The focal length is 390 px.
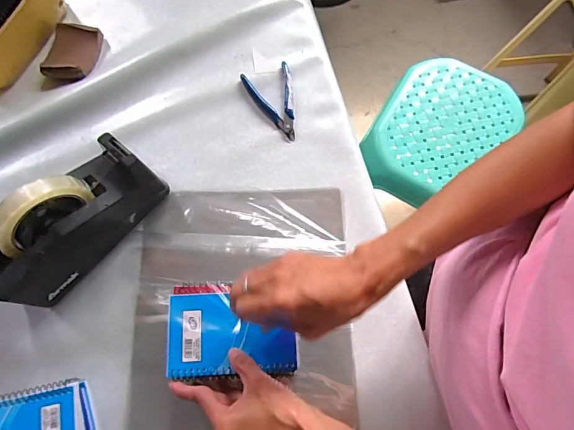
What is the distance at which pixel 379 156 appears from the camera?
798 millimetres

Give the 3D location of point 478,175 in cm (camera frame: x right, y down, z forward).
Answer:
(16.0, -3.3, 32.3)

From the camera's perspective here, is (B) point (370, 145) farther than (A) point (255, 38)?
Yes

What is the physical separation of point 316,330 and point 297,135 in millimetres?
297

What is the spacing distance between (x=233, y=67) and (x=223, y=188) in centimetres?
19.0

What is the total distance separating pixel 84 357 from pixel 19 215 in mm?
184

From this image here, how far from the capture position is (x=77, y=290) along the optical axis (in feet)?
1.56

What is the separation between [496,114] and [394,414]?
0.68 m

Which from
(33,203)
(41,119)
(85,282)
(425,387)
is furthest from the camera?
(41,119)

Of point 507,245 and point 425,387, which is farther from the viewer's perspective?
point 425,387

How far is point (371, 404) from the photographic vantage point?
0.43 metres

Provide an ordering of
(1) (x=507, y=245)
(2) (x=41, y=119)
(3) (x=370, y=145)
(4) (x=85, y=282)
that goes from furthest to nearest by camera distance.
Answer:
(3) (x=370, y=145) → (2) (x=41, y=119) → (4) (x=85, y=282) → (1) (x=507, y=245)

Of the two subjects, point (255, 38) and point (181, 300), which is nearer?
point (181, 300)

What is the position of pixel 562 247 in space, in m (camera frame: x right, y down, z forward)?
(0.153, 0.018, 0.215)

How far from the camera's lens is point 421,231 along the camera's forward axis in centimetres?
31.7

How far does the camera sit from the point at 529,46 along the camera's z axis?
5.301ft

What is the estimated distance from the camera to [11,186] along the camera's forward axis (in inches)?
20.96

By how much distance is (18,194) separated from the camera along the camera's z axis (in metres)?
0.37

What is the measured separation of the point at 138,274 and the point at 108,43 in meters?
0.37

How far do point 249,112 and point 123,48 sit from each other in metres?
0.23

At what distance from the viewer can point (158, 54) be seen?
0.56 m

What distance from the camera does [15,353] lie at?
45.4 centimetres

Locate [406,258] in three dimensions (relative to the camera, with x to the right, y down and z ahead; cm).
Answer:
(9.7, 3.6, 31.5)
